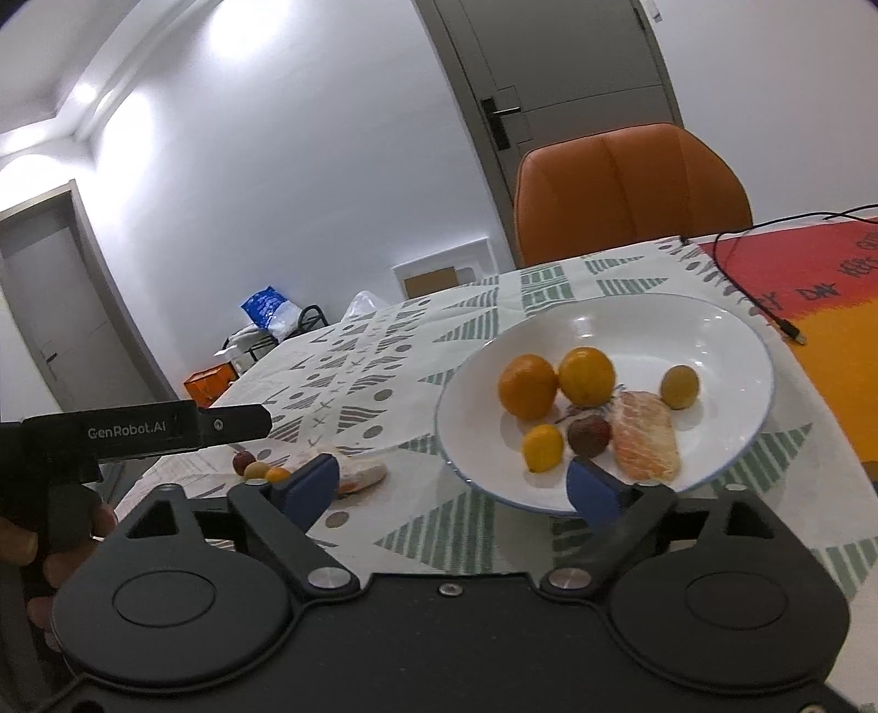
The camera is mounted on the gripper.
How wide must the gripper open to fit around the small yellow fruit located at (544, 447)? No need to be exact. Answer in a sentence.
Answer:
The width of the small yellow fruit located at (544, 447) is 24 millimeters.
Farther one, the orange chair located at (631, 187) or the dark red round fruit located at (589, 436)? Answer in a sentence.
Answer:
Between the orange chair located at (631, 187) and the dark red round fruit located at (589, 436), the more distant from the lens is the orange chair.
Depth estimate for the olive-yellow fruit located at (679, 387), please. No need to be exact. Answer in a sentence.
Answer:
The olive-yellow fruit located at (679, 387) appears at a camera distance of 214 millimeters.
